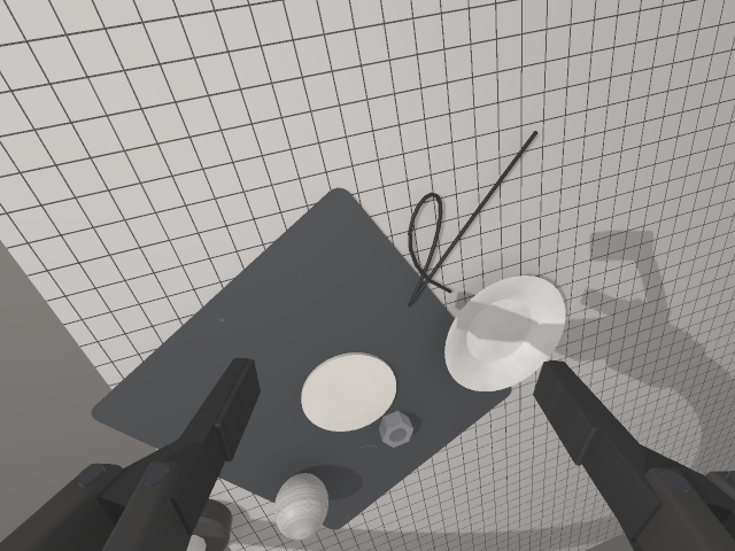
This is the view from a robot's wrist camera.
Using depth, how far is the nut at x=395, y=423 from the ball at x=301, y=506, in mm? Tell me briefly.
I'd say 122 mm.
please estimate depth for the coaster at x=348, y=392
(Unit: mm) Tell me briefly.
Roughly 312 mm.
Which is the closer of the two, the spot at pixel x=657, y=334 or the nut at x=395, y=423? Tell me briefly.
The nut at x=395, y=423 is in front.
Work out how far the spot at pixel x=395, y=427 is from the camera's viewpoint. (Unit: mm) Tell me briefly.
The spot at pixel x=395, y=427 sits about 328 mm away.
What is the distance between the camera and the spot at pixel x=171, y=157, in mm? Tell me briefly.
Roughly 209 mm from the viewpoint.
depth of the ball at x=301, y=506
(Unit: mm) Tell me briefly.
Its depth is about 300 mm.
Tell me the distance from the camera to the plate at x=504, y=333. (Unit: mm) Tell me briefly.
Roughly 330 mm.
